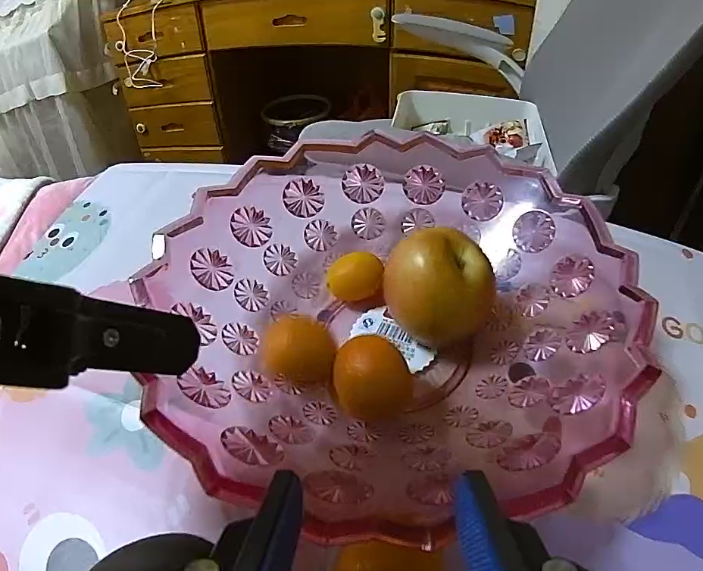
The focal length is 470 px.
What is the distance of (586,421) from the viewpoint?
0.573ft

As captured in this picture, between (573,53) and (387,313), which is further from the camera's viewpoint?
(573,53)

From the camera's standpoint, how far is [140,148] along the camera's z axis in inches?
57.02

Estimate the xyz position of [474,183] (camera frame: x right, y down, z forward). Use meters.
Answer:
(0.083, -0.072, 0.308)

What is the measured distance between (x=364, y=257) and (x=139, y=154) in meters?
1.449

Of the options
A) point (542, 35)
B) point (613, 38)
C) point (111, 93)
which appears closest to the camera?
point (613, 38)

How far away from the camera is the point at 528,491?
145 millimetres

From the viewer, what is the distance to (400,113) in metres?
0.754

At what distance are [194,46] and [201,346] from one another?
114.8cm

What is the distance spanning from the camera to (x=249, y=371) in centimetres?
24.2

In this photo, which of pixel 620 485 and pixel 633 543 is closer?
pixel 633 543

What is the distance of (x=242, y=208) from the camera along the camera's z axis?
29.4 centimetres

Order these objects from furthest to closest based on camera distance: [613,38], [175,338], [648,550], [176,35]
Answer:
1. [176,35]
2. [613,38]
3. [648,550]
4. [175,338]

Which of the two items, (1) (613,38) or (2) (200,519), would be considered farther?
(1) (613,38)

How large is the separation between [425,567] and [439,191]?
0.241 metres

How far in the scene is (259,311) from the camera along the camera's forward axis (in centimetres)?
27.6

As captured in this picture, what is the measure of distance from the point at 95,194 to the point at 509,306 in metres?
0.417

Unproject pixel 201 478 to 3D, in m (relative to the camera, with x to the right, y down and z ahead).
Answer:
(-0.057, 0.069, 0.154)

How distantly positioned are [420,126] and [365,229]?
57.4 cm

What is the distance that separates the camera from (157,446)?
23.7 centimetres

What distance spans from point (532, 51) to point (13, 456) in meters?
0.987

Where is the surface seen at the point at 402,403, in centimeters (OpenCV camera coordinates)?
(2.5, 5.7, 21.9)

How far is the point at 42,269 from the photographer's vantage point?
0.357m
